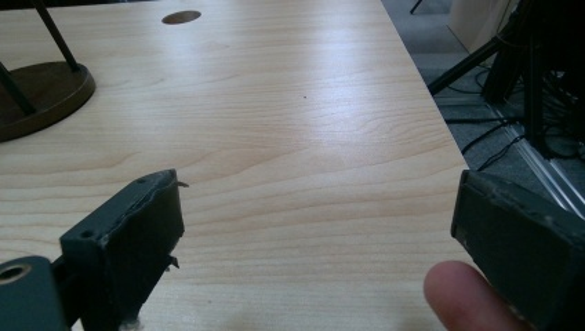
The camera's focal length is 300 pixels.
Please identify which of the surface at 435,71 and the surface at 272,236 is nearest the camera. Format: JSON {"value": "surface at 272,236"}
Depth estimate for the surface at 105,257, please. I need it in inches. No need to be exact. Format: JSON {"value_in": 2}
Could you tell me how far apart the surface at 344,177 and the surface at 57,163 really are (inches)? No need to be exact. Format: JSON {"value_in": 7}
does the camera sit more than 10 in from the surface at 344,177
Format: JSON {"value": false}
